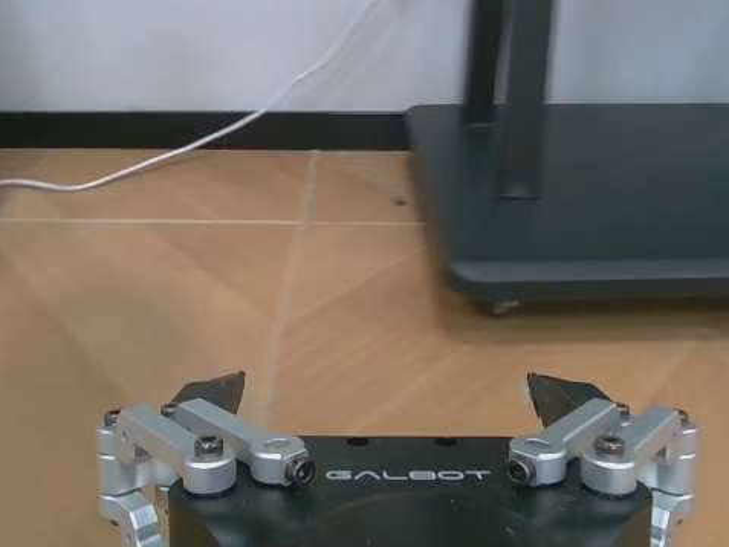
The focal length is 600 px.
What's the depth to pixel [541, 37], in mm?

Close to 536 millimeters.

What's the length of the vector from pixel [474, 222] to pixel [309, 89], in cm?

The distance is about 43.9 centimeters.

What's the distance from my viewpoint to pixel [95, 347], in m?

The depth is 0.544 meters.

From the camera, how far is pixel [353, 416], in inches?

Roughly 18.9 inches.

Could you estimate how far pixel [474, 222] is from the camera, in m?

Approximately 0.563 meters.

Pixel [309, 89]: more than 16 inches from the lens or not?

Yes.

